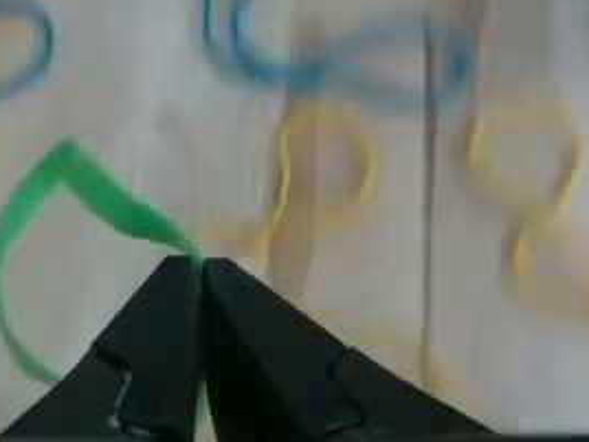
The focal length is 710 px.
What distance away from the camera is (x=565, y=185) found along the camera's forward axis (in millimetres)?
235

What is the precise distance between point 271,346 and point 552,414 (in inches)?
5.85

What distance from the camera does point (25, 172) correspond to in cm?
20.1

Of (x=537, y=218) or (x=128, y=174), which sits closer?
(x=128, y=174)

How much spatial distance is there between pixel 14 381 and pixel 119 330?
0.118m

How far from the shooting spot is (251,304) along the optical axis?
8.9cm

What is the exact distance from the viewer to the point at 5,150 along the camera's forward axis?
202 millimetres

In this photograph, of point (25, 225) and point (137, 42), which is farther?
point (137, 42)

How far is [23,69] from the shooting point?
0.214 meters

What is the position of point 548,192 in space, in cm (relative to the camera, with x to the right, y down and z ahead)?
(7.4, -0.9, 23.3)

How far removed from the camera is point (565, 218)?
0.230 meters

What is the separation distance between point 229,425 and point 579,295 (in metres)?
0.157

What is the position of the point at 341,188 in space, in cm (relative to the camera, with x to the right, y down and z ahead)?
(1.3, -1.0, 22.0)

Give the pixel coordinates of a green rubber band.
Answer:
(36, 231)

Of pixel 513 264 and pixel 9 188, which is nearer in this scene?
pixel 9 188

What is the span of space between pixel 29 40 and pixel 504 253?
15.8 cm

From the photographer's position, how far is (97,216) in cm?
20.1

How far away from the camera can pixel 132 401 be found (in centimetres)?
6.3
